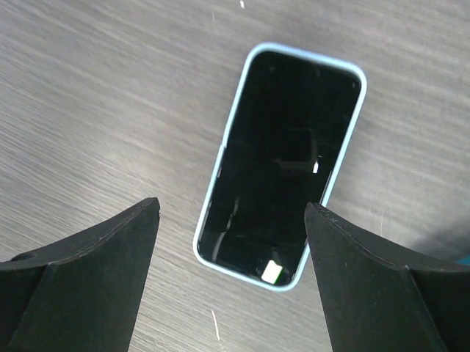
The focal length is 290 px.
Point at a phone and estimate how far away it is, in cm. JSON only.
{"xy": [299, 98], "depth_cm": 17.8}
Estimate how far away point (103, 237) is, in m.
0.095
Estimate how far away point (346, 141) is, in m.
0.176
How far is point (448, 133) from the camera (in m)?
0.175
